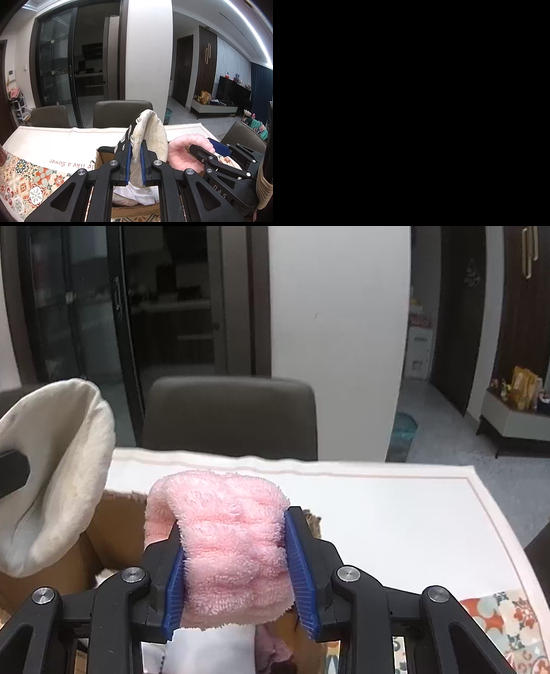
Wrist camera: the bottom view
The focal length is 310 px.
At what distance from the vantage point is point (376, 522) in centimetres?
43.1

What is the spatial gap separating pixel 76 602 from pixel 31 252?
2.065 meters

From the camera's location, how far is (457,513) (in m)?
0.439

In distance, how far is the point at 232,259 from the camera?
4.039 feet

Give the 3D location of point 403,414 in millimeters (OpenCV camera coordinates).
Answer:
(821, -213, 1832)

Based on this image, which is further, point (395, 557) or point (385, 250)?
point (385, 250)

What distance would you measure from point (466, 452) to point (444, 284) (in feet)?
6.300

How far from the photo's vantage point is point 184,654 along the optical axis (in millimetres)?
203

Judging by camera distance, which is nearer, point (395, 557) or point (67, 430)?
point (67, 430)

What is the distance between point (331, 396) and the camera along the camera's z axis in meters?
1.369

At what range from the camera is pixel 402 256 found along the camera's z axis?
1011mm

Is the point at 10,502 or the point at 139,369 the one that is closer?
the point at 10,502

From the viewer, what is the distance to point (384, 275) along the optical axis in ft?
3.501

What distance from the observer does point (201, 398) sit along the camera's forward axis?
2.045ft

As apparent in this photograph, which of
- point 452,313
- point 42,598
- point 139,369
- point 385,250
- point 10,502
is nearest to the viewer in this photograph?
point 42,598

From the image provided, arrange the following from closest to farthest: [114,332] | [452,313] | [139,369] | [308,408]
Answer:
[308,408]
[114,332]
[139,369]
[452,313]

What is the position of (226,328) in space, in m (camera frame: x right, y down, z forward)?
(-0.236, -0.608, 1.451)

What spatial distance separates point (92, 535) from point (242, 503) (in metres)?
0.240

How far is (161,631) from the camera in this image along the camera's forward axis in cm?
6.3

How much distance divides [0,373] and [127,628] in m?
2.272

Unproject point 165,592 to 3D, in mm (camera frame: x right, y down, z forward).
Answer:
(-28, 39, 73)

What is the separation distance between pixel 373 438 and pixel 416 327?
2238mm

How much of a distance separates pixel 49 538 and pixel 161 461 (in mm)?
452
